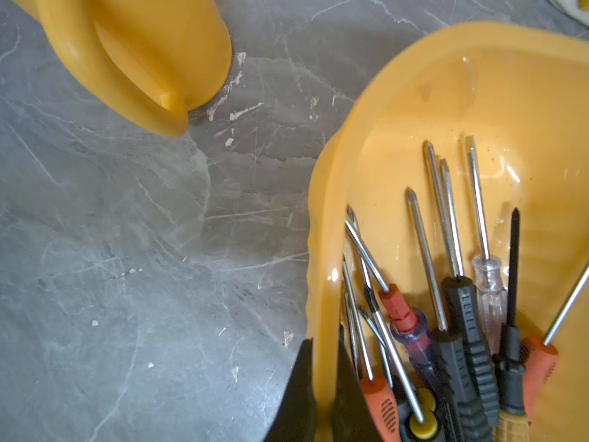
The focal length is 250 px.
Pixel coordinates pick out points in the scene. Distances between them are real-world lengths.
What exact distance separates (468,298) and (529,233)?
0.201 feet

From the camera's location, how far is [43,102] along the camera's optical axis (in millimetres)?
204

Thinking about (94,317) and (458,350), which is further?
(94,317)

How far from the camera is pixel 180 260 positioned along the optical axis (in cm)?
18.9

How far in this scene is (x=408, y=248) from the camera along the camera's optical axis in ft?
0.482

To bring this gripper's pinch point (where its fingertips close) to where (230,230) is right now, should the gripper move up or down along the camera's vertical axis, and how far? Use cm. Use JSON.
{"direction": "up", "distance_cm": 4.2}

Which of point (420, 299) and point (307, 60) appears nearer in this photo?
point (420, 299)

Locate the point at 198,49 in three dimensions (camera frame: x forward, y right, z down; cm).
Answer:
(15.9, -5.9, -10.1)

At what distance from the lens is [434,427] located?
132mm

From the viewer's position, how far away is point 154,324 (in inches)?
7.36

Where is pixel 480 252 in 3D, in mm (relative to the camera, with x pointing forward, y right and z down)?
(148, 120, 19)

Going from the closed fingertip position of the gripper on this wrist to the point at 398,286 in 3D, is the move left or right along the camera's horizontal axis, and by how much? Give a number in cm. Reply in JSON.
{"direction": "right", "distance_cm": 5.5}

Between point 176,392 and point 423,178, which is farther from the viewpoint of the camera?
point 176,392

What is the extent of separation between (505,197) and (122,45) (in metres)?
0.230

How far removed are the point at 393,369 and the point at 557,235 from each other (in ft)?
0.403

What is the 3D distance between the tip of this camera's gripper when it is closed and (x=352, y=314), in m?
0.050

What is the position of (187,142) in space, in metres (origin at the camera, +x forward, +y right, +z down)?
(0.196, -0.080, -0.056)

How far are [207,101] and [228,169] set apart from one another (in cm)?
5.4

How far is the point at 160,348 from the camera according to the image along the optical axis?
185 mm

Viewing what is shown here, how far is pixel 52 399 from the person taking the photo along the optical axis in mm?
187

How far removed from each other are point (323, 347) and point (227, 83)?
19.6 centimetres

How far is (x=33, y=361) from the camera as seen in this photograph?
0.190m

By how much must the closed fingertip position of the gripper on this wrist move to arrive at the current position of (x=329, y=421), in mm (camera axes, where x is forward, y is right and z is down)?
(-28, 0, 3)

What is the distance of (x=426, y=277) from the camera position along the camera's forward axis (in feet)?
0.486

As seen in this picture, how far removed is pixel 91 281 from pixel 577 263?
0.312 m
